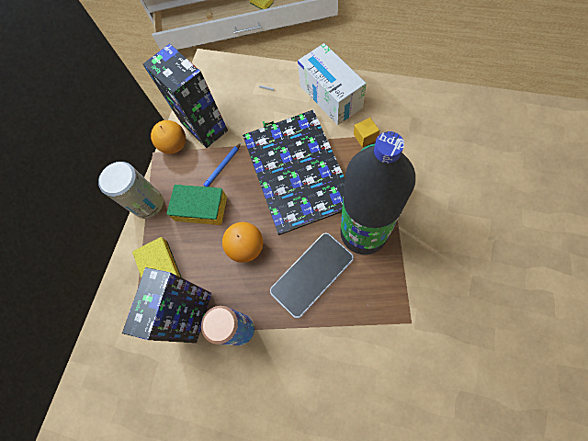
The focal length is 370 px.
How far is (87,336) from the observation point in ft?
2.184

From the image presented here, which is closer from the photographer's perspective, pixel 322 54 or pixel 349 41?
pixel 322 54

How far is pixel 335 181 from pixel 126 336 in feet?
1.574

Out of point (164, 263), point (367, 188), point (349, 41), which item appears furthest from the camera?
point (349, 41)

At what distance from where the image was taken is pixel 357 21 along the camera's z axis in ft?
6.047

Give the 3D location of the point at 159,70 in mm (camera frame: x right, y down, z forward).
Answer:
(-231, -257, 627)

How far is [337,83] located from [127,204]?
45.4 centimetres

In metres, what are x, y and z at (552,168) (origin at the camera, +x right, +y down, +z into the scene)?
(0.489, -0.098, 0.693)

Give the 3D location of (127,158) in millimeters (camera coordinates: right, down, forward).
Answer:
(-508, -189, 1116)

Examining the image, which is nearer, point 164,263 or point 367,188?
point 367,188

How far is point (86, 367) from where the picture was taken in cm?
64.7

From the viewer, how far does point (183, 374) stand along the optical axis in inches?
24.76

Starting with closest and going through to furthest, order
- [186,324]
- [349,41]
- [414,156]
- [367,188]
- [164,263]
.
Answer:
[367,188] → [186,324] → [164,263] → [414,156] → [349,41]

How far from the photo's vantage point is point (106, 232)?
1089 mm

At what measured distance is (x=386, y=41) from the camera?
1784 mm

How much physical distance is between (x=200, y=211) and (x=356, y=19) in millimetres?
1608

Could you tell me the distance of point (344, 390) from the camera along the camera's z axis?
59.8cm

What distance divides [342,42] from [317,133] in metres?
1.283

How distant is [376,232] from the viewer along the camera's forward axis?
0.546 metres

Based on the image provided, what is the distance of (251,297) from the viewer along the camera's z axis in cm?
66.3

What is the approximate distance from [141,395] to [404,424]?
43.7 cm

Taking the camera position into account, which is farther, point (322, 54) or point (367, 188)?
point (322, 54)

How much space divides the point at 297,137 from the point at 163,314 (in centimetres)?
43.2
